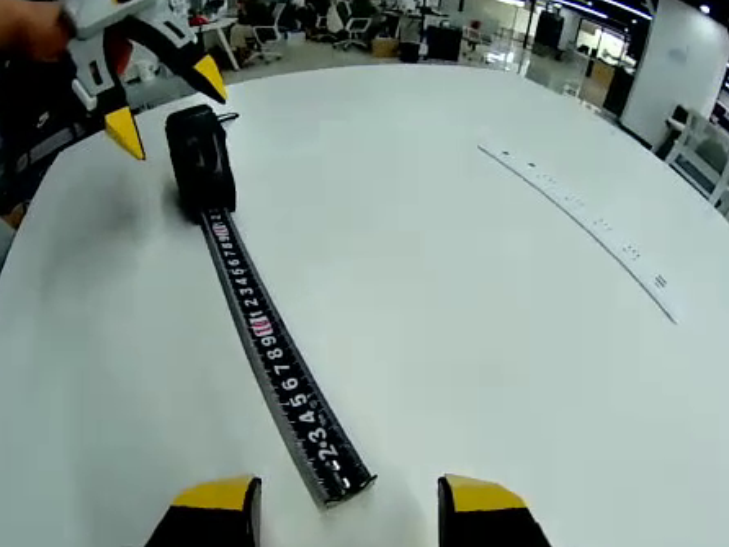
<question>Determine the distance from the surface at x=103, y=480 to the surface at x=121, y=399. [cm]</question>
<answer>Looks like 5.1 cm.</answer>
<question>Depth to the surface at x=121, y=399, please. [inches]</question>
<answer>I'd estimate 6.1 in.</answer>
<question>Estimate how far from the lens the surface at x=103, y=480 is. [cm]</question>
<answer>Estimated at 12.0 cm.</answer>
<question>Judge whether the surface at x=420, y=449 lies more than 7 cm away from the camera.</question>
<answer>yes</answer>
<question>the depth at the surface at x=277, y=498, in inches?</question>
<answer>Its depth is about 5.2 in.</answer>
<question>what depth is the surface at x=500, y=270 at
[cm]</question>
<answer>It's roughly 24.5 cm from the lens.</answer>
